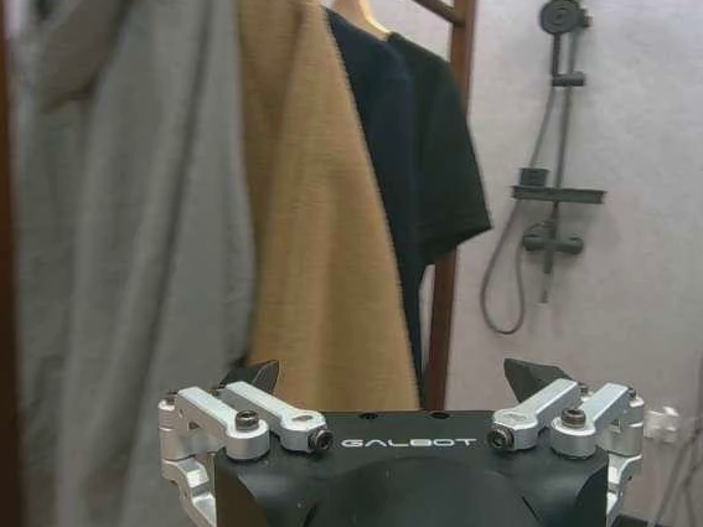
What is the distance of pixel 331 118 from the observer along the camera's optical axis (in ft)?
1.112

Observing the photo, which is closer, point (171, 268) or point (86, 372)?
point (171, 268)

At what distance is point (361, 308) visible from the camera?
352mm

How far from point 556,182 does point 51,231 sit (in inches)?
57.82

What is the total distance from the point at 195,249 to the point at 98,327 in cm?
12.2

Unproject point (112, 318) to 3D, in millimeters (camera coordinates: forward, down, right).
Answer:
(352, 39, -170)

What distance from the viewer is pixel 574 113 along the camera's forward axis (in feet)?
5.072

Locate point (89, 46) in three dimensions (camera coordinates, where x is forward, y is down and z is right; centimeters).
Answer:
(34.5, -15.3, -18.4)

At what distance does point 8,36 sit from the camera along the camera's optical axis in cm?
38.2

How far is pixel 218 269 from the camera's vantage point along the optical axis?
0.983 ft

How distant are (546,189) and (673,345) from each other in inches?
24.97

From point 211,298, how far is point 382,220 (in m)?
0.136

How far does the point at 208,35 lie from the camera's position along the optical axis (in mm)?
293

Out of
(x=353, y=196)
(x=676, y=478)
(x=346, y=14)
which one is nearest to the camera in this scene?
(x=353, y=196)

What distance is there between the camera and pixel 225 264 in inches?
12.00

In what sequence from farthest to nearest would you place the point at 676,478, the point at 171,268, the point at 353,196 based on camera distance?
the point at 676,478, the point at 353,196, the point at 171,268

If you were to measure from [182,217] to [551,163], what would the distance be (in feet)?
5.029

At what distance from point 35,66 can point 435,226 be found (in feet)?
1.211

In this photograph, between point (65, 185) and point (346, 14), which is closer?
point (65, 185)

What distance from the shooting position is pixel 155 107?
1.068ft

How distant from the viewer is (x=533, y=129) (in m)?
1.602

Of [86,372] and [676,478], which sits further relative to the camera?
[676,478]

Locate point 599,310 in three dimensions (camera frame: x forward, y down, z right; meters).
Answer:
(1.570, 0.154, 0.814)
